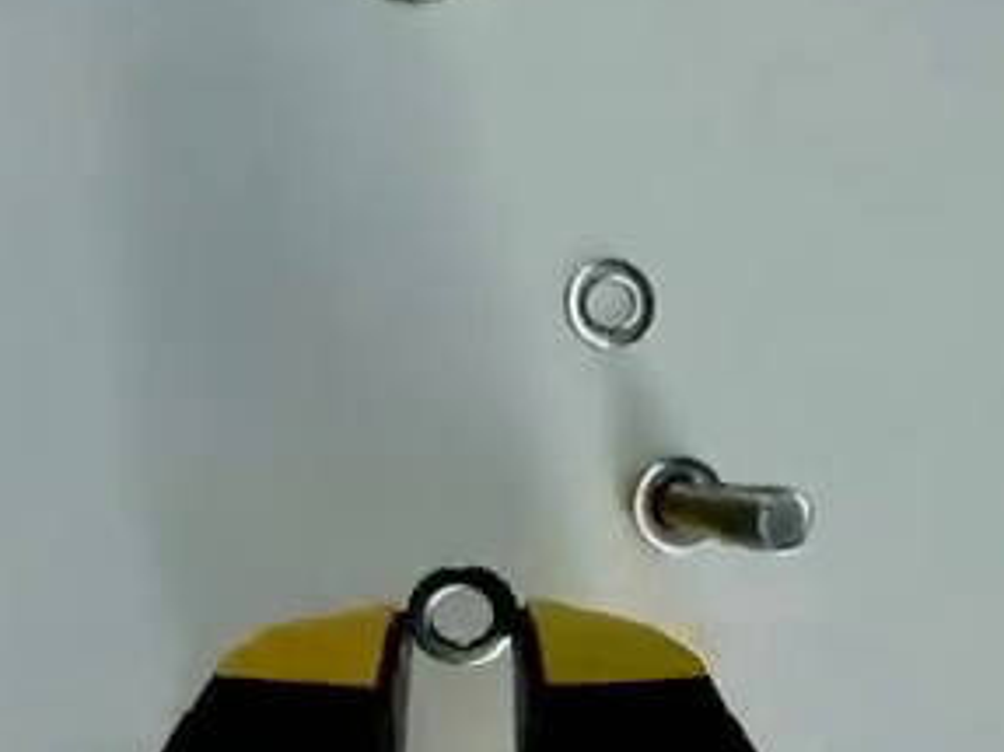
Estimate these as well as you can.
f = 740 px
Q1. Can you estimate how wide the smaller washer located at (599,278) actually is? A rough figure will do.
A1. 21 millimetres.

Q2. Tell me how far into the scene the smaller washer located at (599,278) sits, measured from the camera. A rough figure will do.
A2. 162 millimetres.

